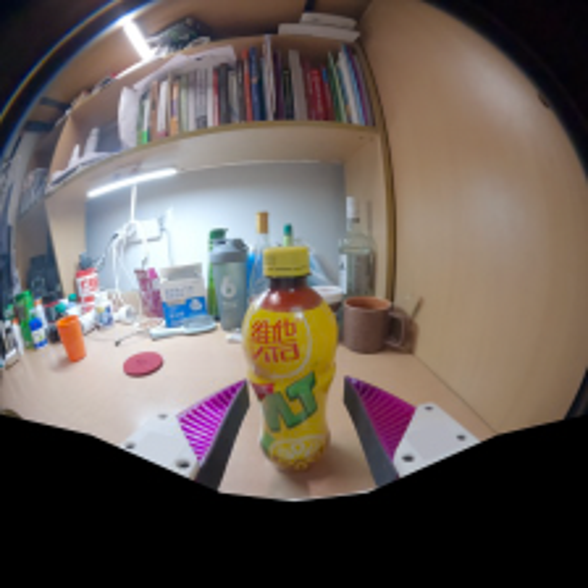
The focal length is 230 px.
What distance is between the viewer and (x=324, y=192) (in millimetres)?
762

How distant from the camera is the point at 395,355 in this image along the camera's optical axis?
400mm

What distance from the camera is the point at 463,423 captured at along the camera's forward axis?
19.0cm

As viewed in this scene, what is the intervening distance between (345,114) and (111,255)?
3.175 feet

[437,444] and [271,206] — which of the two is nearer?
[437,444]

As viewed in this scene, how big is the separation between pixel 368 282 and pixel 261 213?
0.300 metres

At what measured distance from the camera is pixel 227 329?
0.540 meters

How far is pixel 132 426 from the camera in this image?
0.199m

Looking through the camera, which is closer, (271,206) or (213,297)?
(213,297)

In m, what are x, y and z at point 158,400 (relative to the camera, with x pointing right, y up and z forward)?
(-0.203, -0.160, 0.267)

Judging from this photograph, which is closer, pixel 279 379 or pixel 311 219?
pixel 279 379

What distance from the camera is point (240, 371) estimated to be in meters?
0.367

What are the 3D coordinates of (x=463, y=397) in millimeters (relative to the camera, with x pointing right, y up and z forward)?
(245, -153, 237)

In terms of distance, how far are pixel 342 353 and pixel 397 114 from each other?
1.669 feet

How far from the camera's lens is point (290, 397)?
137mm

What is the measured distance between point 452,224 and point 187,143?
529mm

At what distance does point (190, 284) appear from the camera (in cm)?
55.5

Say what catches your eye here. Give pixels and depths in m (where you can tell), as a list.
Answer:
- wall (486,185)
- orange bottle (72,337)
- bookshelf (237,106): 0.375 m
- beige table (106,400)
- pink disc (143,366): 0.344 m
- yellow drink bottle (290,368): 0.131 m
